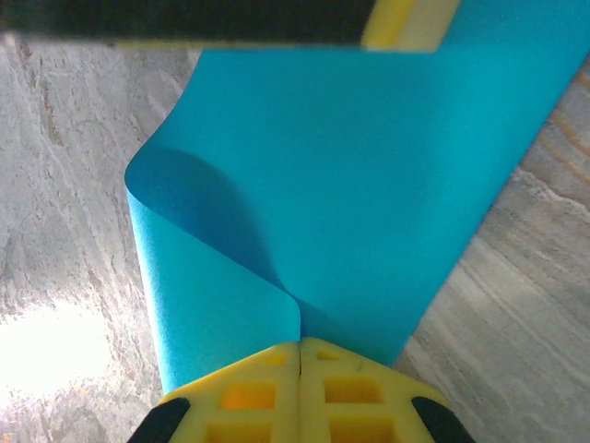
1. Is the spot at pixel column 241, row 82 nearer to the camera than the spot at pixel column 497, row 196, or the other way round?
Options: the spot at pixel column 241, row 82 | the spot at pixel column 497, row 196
the spot at pixel column 497, row 196
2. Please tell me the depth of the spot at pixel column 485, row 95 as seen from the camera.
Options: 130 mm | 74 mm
74 mm
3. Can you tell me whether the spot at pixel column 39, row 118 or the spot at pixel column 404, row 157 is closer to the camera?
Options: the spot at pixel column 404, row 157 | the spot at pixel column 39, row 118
the spot at pixel column 404, row 157
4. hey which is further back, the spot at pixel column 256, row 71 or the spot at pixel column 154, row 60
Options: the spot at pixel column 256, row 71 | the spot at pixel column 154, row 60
the spot at pixel column 154, row 60
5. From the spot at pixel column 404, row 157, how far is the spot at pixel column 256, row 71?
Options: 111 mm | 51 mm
51 mm
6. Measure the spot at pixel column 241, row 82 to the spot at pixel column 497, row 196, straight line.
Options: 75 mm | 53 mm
75 mm
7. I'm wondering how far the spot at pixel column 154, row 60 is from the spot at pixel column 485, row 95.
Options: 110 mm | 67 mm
110 mm
